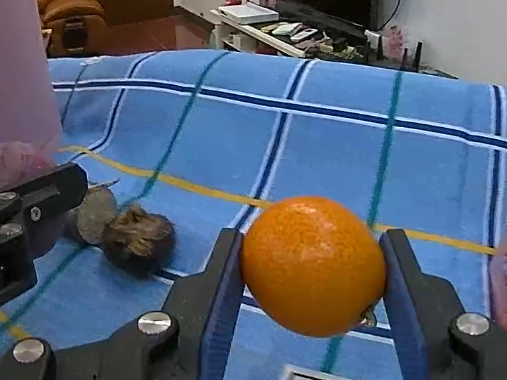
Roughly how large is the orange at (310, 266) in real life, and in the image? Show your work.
Actual size ≈ 3.5 cm
Opposite edges: (268, 314), (356, 215)
Size in pixels = √((356 − 268)² + (314 − 215)²) = 132 px
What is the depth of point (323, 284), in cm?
9.9
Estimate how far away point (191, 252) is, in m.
0.238
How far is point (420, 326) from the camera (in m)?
0.079
